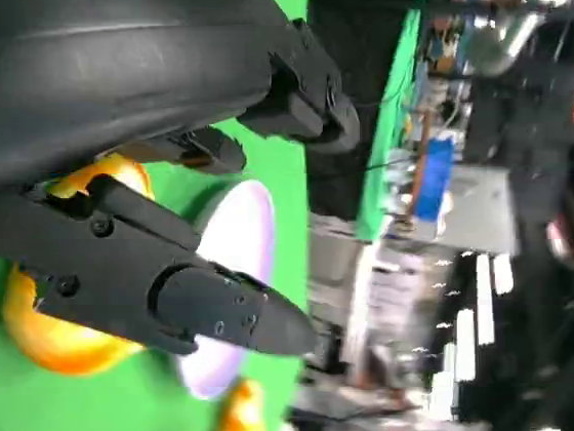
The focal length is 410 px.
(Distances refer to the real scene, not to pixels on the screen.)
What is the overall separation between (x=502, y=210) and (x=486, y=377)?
3883mm

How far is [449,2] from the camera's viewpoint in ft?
2.533

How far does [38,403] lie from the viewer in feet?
0.658

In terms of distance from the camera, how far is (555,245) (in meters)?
4.556

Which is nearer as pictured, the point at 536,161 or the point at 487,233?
the point at 487,233

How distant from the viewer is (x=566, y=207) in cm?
471.1

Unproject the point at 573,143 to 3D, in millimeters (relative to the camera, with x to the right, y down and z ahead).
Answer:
(1535, -390, 2165)

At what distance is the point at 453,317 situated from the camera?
487.0 centimetres

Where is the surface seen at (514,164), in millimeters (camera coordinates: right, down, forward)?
(1266, -285, 2258)

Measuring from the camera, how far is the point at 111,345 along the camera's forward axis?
7.64 inches

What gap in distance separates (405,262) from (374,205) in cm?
457.8

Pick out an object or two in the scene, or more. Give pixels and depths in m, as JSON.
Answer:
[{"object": "plate", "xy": [240, 229], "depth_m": 0.412}]

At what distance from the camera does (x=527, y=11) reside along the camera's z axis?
75.7 centimetres

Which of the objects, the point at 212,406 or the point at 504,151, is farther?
the point at 504,151

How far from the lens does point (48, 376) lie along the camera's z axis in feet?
0.670

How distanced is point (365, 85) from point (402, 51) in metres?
0.108

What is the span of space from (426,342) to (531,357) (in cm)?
105.1

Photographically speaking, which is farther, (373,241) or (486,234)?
(486,234)
